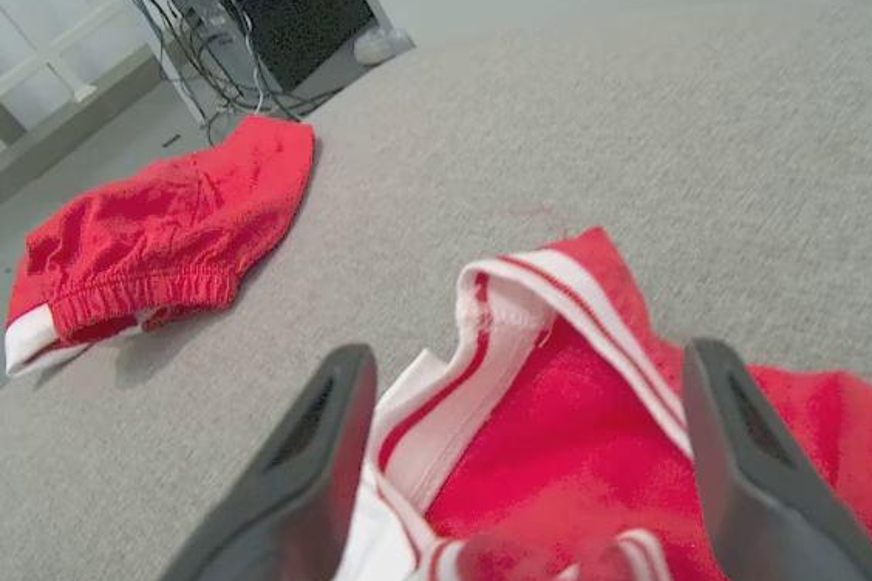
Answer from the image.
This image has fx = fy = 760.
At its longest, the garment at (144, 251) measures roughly 18.1 centimeters.
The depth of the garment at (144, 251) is 33.6 centimeters.
